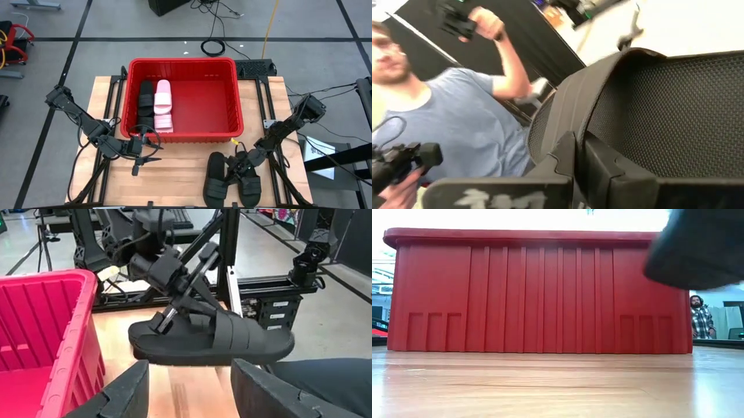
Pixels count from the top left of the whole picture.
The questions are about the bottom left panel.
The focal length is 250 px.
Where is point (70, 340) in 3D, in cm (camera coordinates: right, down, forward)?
(-13.0, 3.1, 27.0)

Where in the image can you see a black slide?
[218, 340]

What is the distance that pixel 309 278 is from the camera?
748 mm

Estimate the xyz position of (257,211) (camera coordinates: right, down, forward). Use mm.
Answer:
(1286, -1844, 4718)

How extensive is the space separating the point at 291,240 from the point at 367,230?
1075 mm

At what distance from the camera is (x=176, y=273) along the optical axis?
1.366ft

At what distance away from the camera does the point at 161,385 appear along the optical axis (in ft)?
1.55

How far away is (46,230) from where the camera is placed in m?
1.06

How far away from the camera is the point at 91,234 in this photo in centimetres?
59.6

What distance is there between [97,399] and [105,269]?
60.5 cm

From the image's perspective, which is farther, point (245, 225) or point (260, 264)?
point (245, 225)

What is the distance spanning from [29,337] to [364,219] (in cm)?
322.3

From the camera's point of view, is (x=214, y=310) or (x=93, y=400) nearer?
(x=93, y=400)

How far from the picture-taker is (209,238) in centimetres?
63.2

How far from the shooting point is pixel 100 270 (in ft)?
2.05

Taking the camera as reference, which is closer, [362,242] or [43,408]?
[43,408]

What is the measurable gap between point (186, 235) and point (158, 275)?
71.8cm

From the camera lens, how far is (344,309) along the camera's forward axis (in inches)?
90.19
